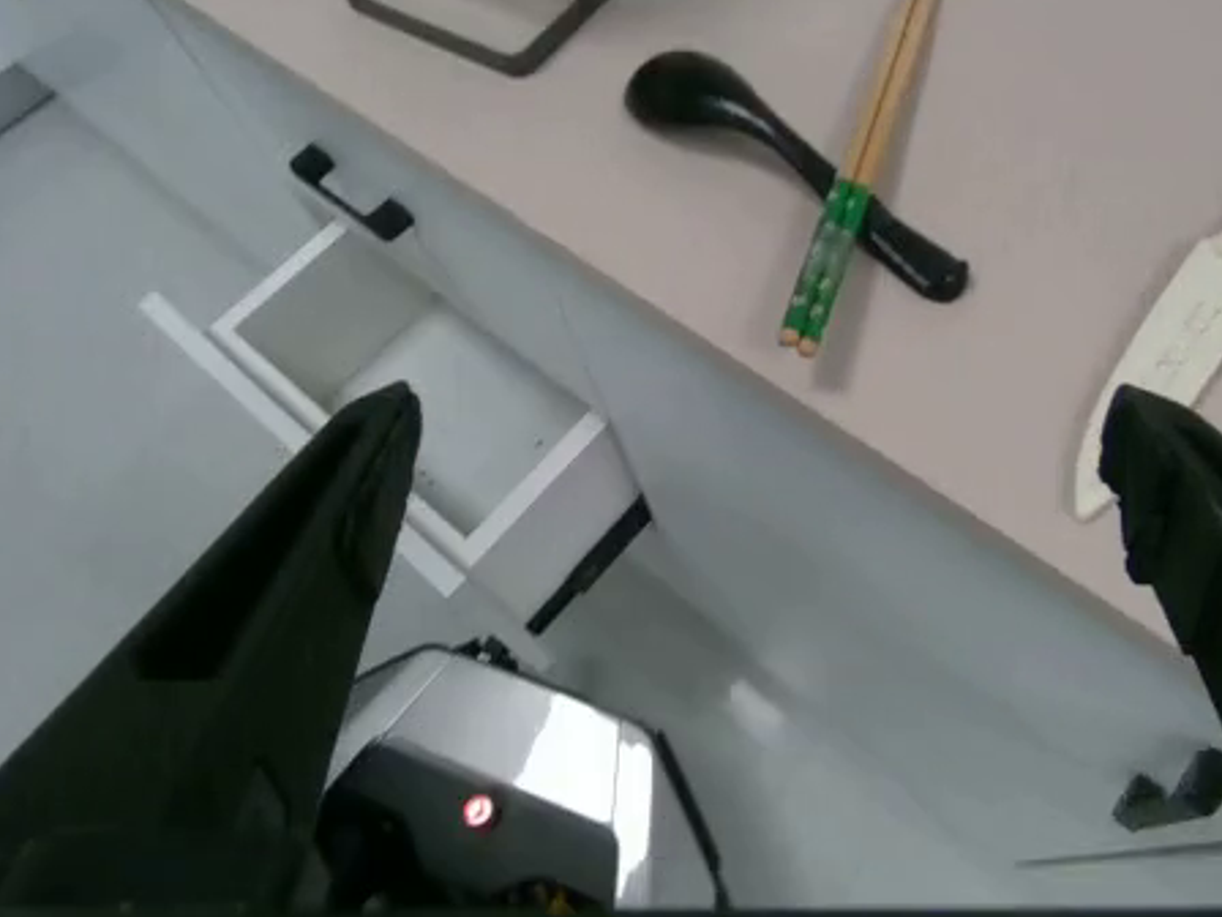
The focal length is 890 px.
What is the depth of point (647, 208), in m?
0.349
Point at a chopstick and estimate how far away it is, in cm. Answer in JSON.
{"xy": [863, 162], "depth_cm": 32.3}
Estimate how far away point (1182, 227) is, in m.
0.317
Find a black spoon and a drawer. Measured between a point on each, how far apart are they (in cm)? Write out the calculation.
Black spoon: at (688, 91), depth ≈ 34.3 cm
Drawer: at (342, 328), depth ≈ 79.2 cm
Gap across the image ≈ 31.8 cm
Depth gap = 79.2 − 34.3 = 44.9 cm
Distance = √(gap across the image² + depth gap²) = √(31.8² + 44.9²) = 55.0 cm
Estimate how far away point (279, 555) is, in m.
0.091
